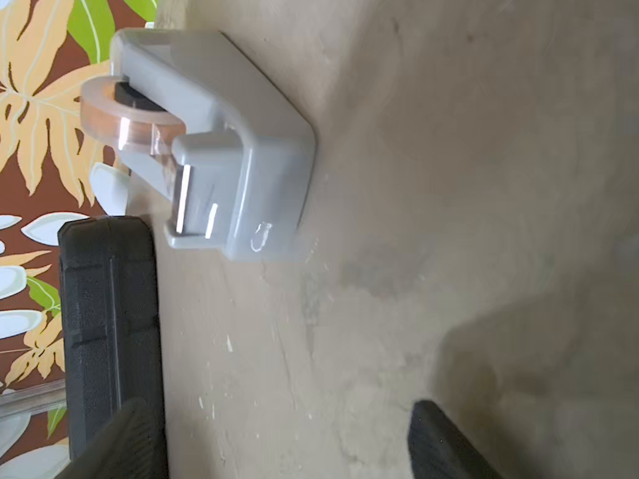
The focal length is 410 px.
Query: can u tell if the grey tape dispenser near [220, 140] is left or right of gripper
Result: left
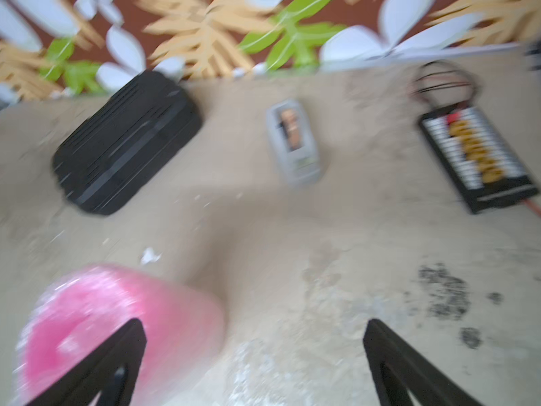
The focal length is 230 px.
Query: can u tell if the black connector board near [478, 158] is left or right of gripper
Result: right
